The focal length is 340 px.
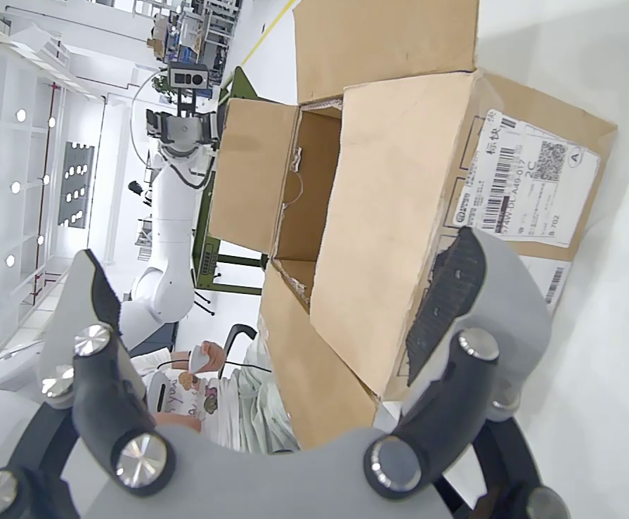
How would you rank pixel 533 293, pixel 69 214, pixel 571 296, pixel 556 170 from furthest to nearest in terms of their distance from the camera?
pixel 69 214 → pixel 571 296 → pixel 556 170 → pixel 533 293

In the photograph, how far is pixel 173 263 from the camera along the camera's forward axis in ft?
2.182

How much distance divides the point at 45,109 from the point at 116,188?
6.697 ft

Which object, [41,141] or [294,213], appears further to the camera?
[41,141]

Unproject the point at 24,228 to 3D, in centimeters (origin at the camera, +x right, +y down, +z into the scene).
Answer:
(-552.2, -56.2, 573.2)

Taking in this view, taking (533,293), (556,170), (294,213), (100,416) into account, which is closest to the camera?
(100,416)

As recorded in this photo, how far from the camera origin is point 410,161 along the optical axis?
23.6 cm

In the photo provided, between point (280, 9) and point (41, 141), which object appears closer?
point (280, 9)

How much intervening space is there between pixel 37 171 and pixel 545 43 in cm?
804.2

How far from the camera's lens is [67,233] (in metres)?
6.305

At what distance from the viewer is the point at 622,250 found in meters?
0.260

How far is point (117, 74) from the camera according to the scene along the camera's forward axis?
575.2 centimetres

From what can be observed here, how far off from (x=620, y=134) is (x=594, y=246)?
0.090 meters

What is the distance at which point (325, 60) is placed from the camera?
34.8 centimetres

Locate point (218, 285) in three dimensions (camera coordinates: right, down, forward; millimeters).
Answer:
(-334, 91, 1132)

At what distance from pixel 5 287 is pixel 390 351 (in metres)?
7.624

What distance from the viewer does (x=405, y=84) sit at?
239mm

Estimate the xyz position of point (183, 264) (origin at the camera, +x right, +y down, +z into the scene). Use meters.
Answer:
(-0.276, 0.012, 0.683)

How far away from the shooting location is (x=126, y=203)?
20.848 feet

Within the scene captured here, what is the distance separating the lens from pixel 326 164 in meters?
0.495

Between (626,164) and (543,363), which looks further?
(543,363)

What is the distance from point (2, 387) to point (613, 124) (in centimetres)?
77.8

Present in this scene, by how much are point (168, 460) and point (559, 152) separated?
0.294 meters
